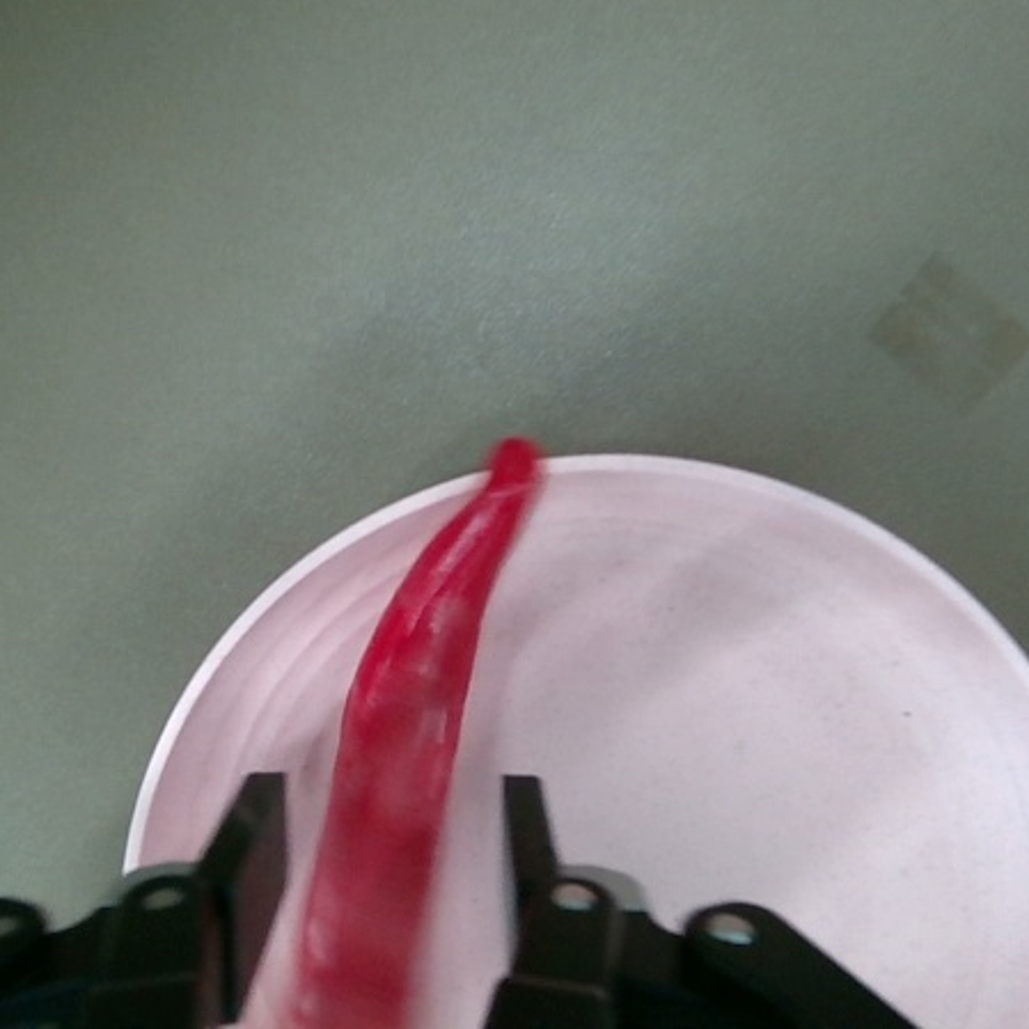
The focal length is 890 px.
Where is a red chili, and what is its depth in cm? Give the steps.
Pixel: (406, 697)
Endpoints: (345, 718), (453, 745)
Span in the image = sqrt((453 - 345)^2 + (745 - 718)^2) = 111 px
True span: about 2.4 cm
Distance = focal length * true span / span in the image = 890 * 2.4 / 111 = 19.2 cm
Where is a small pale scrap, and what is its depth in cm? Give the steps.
Pixel: (947, 331)
Endpoints: (903, 296), (1000, 377)
Span in the image = sqrt((1000 - 903)^2 + (377 - 296)^2) = 126 px
True span: about 2.7 cm
Distance = focal length * true span / span in the image = 890 * 2.7 / 126 = 19.1 cm
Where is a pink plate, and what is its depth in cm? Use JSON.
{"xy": [764, 707], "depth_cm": 19.1}
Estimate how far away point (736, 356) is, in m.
0.191
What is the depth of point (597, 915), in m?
0.113
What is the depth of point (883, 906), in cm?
19.4
